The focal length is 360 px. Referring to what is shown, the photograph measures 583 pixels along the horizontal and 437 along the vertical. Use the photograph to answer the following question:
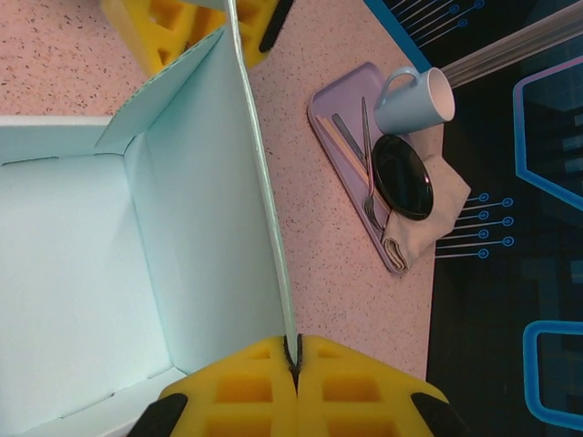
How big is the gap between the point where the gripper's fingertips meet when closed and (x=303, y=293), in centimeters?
34.1

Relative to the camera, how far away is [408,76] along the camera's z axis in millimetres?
673

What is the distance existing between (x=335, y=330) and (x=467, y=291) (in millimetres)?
281

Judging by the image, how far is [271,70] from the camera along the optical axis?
0.45 metres

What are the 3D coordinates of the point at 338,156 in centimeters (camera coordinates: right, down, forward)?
(6.5, -9.4, 50.9)

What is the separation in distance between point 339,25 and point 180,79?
0.52m

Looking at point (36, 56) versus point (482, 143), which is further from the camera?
point (482, 143)

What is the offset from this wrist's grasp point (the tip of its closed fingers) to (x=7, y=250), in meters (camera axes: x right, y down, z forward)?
(-0.162, -0.018, 0.106)

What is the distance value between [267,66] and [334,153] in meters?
0.15

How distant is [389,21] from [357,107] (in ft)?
0.95

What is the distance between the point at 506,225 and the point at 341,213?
313 mm

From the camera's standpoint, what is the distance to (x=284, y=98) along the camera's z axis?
45.9cm

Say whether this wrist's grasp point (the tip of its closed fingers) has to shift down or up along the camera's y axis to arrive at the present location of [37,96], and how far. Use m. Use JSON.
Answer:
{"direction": "up", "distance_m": 0.132}

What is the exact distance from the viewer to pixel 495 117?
704mm

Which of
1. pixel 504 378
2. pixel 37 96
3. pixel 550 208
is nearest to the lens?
pixel 37 96

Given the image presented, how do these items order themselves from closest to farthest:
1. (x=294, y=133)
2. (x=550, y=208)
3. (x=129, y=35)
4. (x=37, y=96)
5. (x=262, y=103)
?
(x=129, y=35), (x=37, y=96), (x=262, y=103), (x=294, y=133), (x=550, y=208)

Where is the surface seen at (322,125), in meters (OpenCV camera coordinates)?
(0.040, -0.133, 0.489)

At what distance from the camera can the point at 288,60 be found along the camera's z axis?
0.47m

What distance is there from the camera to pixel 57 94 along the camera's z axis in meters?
0.28

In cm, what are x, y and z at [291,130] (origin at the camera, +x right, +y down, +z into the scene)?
(-0.2, -11.7, 45.8)

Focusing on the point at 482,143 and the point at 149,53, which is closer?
the point at 149,53

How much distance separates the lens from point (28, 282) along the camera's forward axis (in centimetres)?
20.2

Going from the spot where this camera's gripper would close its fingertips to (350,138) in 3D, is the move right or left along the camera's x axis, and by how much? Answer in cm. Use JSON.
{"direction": "right", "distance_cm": 8.4}

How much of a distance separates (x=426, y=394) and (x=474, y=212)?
2.194 feet

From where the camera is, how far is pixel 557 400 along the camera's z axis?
461 millimetres

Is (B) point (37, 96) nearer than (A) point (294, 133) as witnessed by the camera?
Yes

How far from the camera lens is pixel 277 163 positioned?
433 millimetres
